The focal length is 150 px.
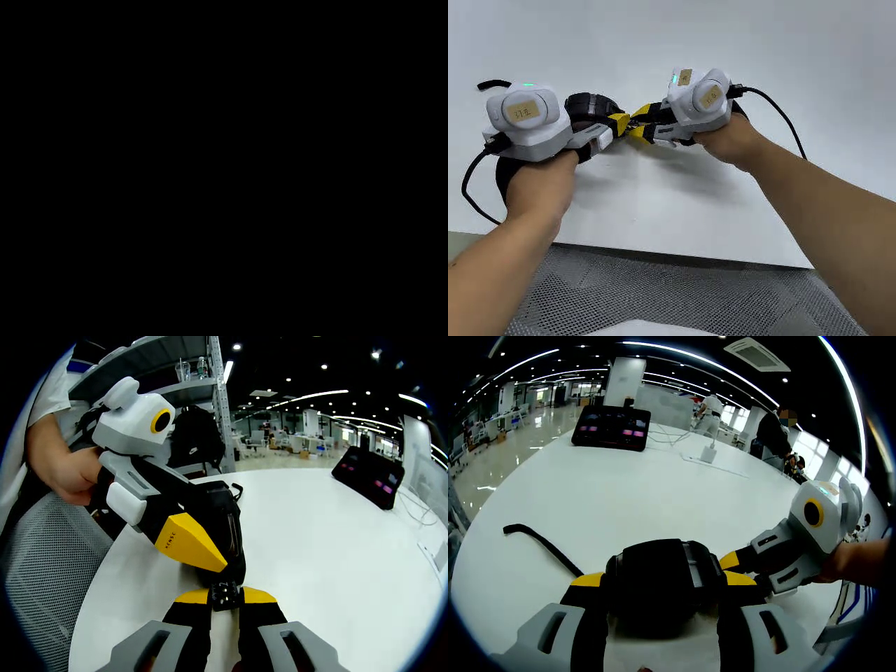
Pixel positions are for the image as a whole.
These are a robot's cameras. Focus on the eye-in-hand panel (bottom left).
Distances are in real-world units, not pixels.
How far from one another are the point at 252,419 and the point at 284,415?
1316 mm

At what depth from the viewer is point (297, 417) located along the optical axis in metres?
4.346

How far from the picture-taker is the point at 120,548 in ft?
0.695

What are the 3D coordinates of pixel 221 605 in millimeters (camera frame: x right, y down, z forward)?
(-4, 73, 102)

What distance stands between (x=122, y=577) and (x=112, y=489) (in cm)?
15.1

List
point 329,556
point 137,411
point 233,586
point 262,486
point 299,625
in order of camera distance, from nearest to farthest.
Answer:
point 299,625
point 137,411
point 233,586
point 329,556
point 262,486

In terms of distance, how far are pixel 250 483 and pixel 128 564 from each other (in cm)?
35.4

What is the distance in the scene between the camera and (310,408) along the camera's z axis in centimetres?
382.4

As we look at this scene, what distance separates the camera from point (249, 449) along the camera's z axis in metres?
4.513

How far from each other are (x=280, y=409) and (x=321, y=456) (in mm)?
2575

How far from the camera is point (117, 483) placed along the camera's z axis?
79 millimetres

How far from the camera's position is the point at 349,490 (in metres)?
0.300

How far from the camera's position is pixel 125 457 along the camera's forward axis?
0.099 metres

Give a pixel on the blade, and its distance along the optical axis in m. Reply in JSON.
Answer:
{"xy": [224, 592], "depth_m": 0.109}

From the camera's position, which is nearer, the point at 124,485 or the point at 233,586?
the point at 124,485

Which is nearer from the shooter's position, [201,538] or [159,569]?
[201,538]

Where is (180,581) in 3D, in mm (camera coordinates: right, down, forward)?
(-55, 81, 157)

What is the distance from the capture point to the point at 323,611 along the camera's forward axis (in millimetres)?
98
